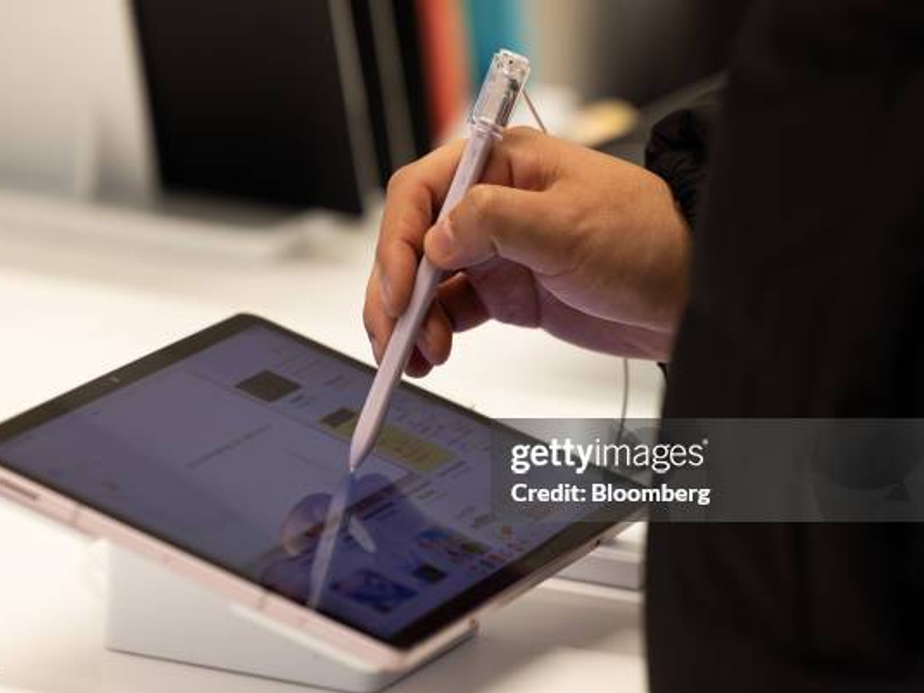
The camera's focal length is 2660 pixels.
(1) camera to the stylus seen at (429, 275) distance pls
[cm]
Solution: ~91.4 centimeters.
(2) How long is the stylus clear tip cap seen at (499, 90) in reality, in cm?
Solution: ~2.7 centimeters.
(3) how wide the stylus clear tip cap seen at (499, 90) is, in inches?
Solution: ~0.5 inches.
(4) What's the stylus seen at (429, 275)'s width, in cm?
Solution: ~0.8 centimeters.
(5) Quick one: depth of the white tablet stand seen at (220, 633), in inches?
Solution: ~34.4 inches.
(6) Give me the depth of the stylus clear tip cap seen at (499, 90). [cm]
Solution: ~90.4 centimeters.
